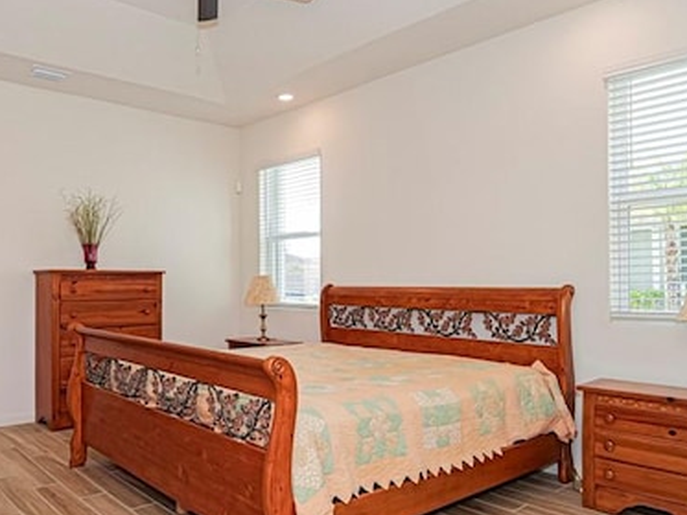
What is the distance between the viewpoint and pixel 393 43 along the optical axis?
13.9 feet

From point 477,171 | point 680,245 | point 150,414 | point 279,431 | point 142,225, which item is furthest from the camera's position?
point 142,225

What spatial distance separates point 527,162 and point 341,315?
73.0 inches

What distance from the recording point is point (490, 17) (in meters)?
3.94

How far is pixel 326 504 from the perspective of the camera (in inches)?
89.5

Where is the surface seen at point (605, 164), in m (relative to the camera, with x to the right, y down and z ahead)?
(1.47, -0.53, 3.79)

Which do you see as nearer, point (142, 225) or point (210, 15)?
point (210, 15)

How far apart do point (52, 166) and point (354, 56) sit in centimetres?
263

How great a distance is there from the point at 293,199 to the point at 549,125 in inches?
98.4

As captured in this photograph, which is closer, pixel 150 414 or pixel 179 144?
pixel 150 414

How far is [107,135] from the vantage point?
525cm

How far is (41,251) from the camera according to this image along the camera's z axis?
4.78 metres

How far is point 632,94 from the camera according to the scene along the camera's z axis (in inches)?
147

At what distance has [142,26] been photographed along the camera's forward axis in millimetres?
4622

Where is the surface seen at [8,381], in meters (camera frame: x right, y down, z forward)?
(-2.71, 1.00, 4.52)

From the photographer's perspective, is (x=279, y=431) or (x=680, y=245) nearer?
(x=279, y=431)

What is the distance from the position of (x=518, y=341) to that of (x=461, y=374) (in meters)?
0.76

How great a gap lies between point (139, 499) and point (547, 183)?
308 centimetres

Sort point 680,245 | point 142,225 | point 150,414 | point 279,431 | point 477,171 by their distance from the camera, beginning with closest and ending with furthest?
point 279,431, point 150,414, point 680,245, point 477,171, point 142,225

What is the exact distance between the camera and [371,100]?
16.6 feet

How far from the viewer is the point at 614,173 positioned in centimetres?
377

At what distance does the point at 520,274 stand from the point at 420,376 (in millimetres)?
1204

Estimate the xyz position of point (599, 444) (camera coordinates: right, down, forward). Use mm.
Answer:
(1296, 972, 3317)
